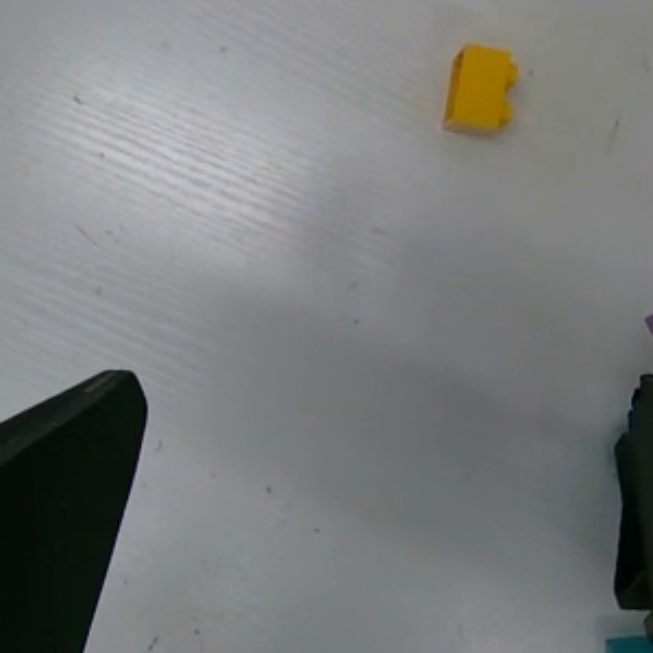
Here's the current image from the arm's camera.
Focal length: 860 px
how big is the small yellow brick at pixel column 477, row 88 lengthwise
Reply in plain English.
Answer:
The length of the small yellow brick at pixel column 477, row 88 is about 3.5 centimetres.
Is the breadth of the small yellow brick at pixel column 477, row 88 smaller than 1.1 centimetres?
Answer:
no
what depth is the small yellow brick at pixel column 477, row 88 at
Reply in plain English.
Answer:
The estimated depth of the small yellow brick at pixel column 477, row 88 from the camera is 34.3 centimetres.
